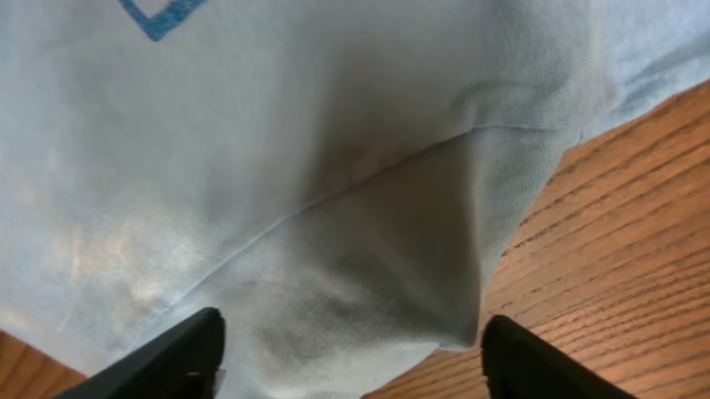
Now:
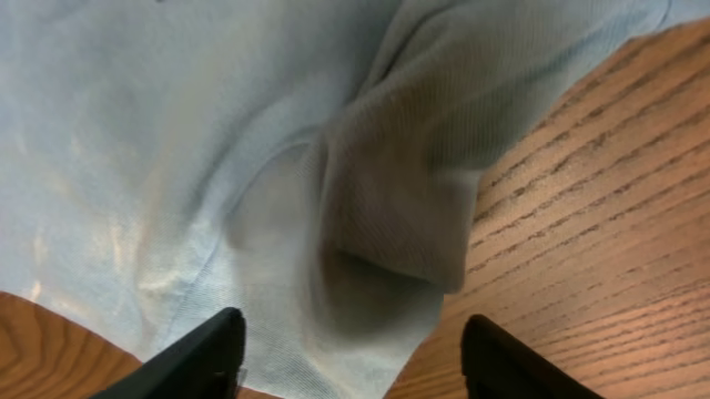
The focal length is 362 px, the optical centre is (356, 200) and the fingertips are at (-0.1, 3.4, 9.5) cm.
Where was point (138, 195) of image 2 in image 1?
[107, 210]
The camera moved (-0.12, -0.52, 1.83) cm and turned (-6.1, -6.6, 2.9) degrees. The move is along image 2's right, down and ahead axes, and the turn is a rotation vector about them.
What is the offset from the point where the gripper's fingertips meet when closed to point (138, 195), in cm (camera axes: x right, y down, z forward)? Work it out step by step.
Same point in image 1: (107, 210)
Lens distortion: small
Corrected for the turn = (107, 210) rotated by (6.1, 6.6, -2.9) degrees = (164, 183)
Disparity in x = 164 - 138 = 26 px
Pixels from centre = 164 - 356 = -192 px
Depth = (focal length · move right - pixels from centre · move ahead) / disparity = (362 · (-0.12) - (-192) · 1.83) / 26 = (-43.44 - (-351.36)) / 26 = 307.92 / 26 = 11.8 cm
Right of the camera = (x - centre x) · depth / focal length = (138 - 356) · 11.8 / 362 = -7.1 cm
Down from the camera = (y - centre y) · depth / focal length = (195 - 200) · 11.8 / 362 = -0.2 cm
From the fingertips = (right, down, depth) - fingertips = (-7.1, -0.2, 11.8) - (-0.1, 3.4, 9.5) = (-7.0, -3.6, 2.3) cm
If I closed now, would that point be between the fingertips? no
